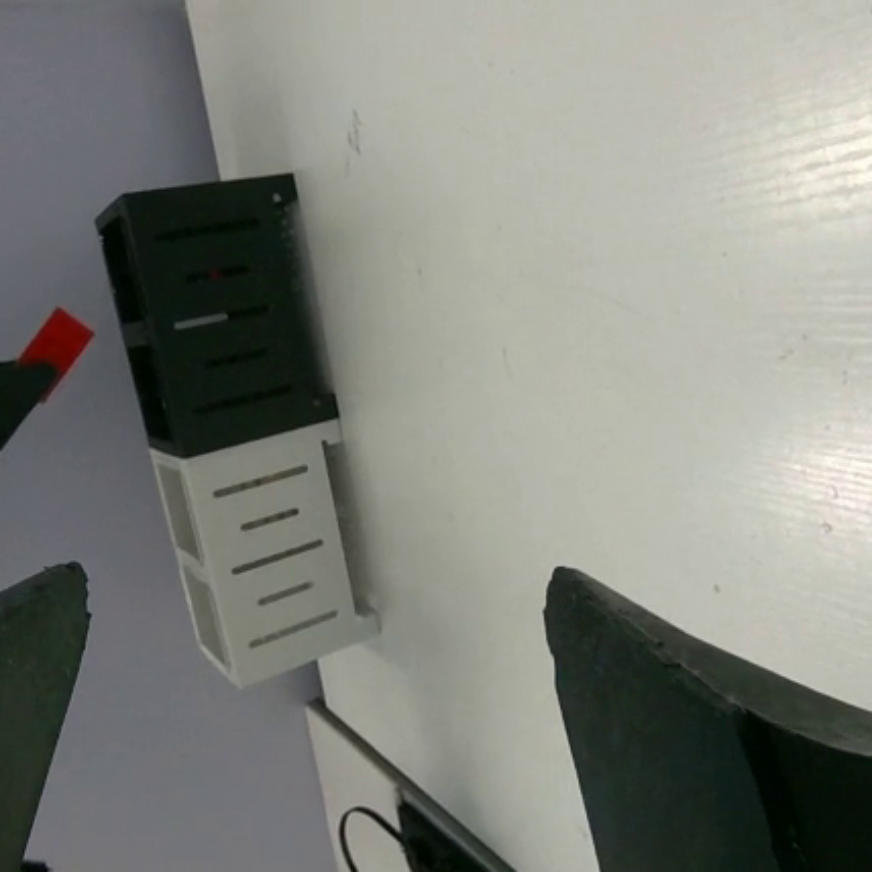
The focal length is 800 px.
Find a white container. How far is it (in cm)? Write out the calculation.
Location: (251, 508)
Edges: (246, 445), (287, 669)
Apparent size = √((287 - 246)² + (669 - 445)²) = 228 px
Real size ≈ 18.5 cm
Distance = focal length × real size / apparent size = 800 × 18.5 / 228 = 64.9 cm
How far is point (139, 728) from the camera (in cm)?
81.6
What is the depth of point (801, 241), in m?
0.277
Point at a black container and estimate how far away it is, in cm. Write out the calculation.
Location: (200, 259)
Edges: (192, 186), (239, 443)
Apparent size = √((239 - 192)² + (443 - 186)²) = 261 px
Real size ≈ 18.5 cm
Distance = focal length × real size / apparent size = 800 × 18.5 / 261 = 56.7 cm
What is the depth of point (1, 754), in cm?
11.3
